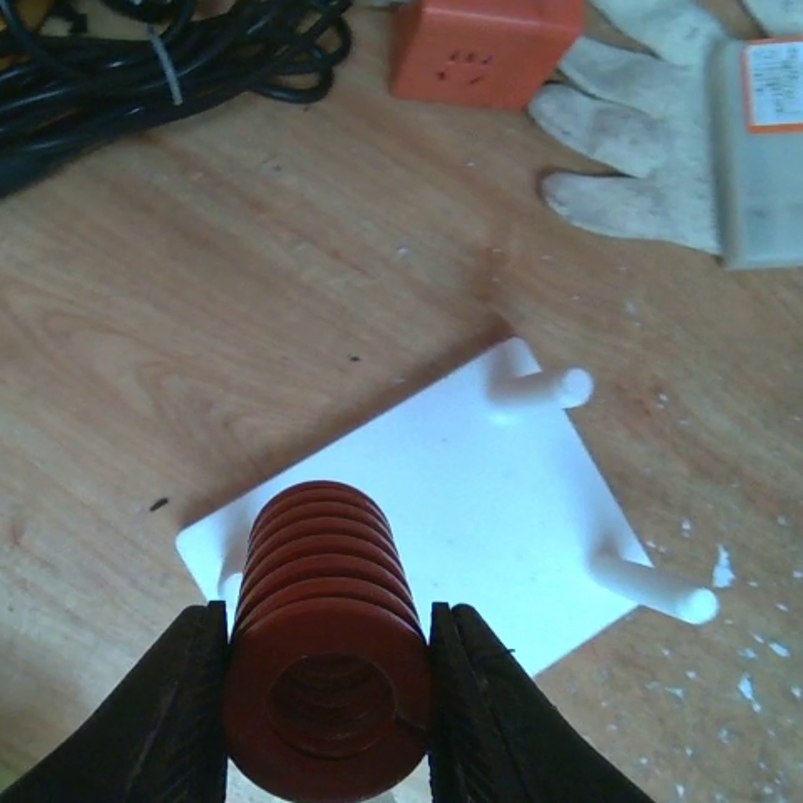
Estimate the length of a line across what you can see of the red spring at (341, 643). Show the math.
Real size: about 2.6 cm
Edge pixels: (233, 637), (425, 648)
Size in the image = sqrt((425 - 233)^2 + (648 - 637)^2) = 192 px
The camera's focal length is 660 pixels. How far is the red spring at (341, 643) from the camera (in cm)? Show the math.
Depth = focal length * real size / size in the image = 660 * 2.6 / 192 = 8.9 cm
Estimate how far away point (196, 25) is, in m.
0.246
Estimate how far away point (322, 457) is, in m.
0.257
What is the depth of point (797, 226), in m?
0.270
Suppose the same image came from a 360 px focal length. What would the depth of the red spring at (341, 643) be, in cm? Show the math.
Depth = focal length * real size / size in the image = 360 * 2.6 / 192 = 4.9 cm
